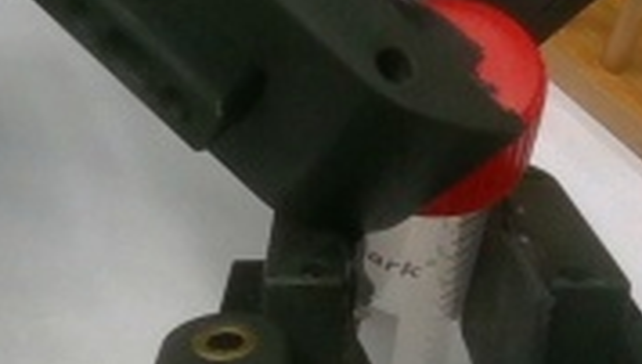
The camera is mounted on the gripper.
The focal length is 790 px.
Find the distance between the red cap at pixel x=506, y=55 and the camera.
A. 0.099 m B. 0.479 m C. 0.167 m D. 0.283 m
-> A. 0.099 m
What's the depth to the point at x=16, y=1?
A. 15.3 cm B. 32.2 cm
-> B. 32.2 cm
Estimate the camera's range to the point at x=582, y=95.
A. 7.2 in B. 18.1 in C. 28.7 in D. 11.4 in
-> D. 11.4 in
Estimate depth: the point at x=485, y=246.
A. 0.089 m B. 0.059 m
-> A. 0.089 m
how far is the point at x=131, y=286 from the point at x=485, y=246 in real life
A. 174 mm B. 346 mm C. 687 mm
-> A. 174 mm
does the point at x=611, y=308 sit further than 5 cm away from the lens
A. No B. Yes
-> B. Yes
